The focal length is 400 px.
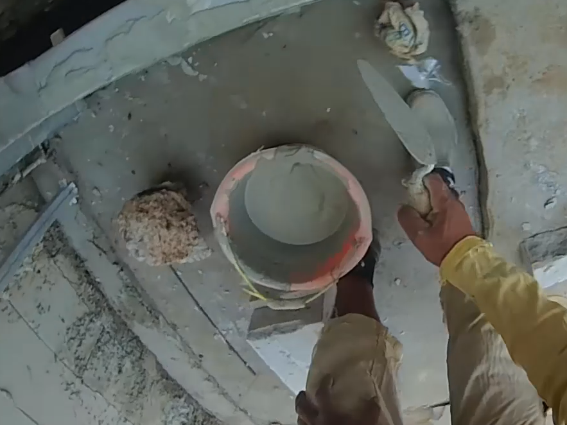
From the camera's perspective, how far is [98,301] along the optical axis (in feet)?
3.64

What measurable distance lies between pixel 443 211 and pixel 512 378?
263 mm

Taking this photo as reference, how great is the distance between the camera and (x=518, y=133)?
2.232 feet

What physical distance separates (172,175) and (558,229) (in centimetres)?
94.3

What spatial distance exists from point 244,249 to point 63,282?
0.61 metres

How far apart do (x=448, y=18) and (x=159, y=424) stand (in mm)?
1416

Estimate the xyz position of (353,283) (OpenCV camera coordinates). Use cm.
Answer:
(14.1, 14.7, 79.7)

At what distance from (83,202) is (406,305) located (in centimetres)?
92.0

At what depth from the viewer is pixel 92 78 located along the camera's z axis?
538 mm

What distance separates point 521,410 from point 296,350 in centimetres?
54.9

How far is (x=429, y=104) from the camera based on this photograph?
28.15 inches

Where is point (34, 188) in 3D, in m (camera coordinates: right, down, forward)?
(-0.702, -0.044, 0.934)

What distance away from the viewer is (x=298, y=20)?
699 mm

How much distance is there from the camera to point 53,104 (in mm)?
577

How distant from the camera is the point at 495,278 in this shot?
1.306 feet

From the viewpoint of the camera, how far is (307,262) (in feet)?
2.62

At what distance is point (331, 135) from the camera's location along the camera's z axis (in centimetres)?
82.0

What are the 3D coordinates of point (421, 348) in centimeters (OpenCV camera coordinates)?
(40.4, 43.0, 111.5)
